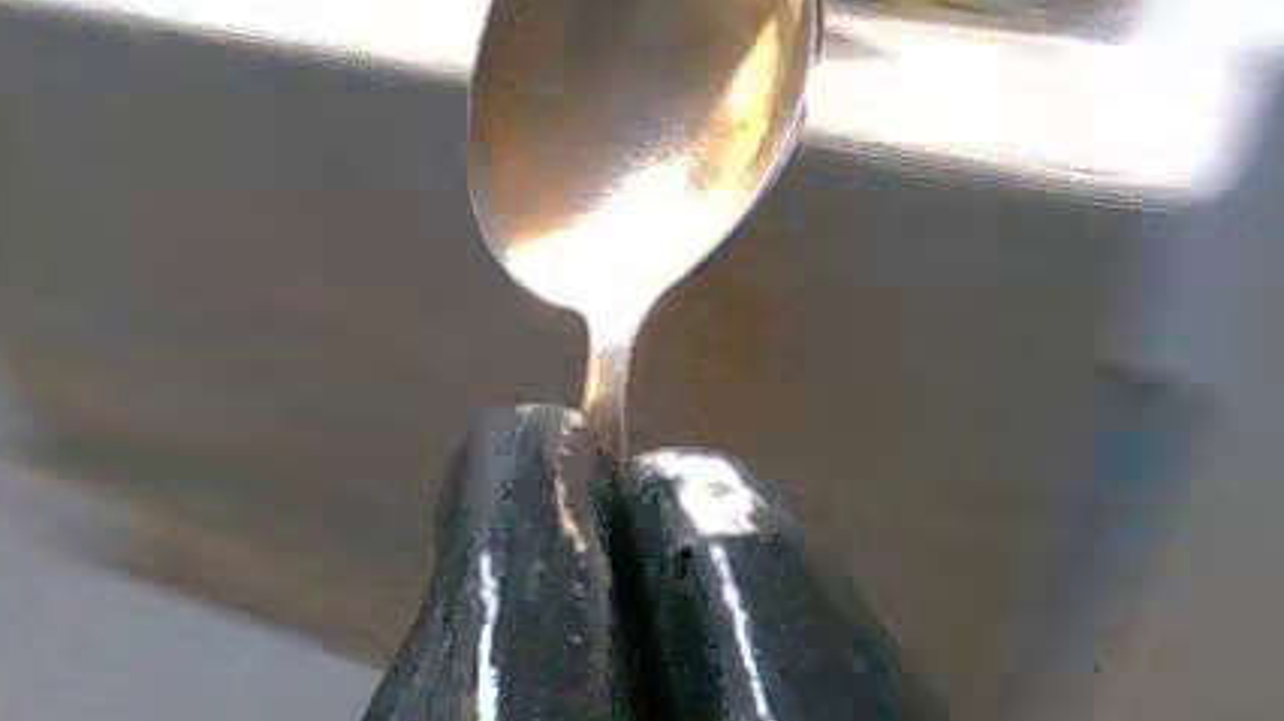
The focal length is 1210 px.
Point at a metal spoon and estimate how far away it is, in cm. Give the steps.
Position in the image: (643, 40)
Edge pixels: (482, 36), (786, 161)
Apparent size = sqrt((786 - 482)**2 + (161 - 36)**2) = 329 px
True size ~ 3.5 cm
Distance from the camera = focal length * true size / apparent size = 1210 * 3.5 / 329 = 12.9 cm
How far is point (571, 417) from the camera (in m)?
0.096
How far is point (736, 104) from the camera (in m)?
0.123
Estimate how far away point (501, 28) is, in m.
0.130
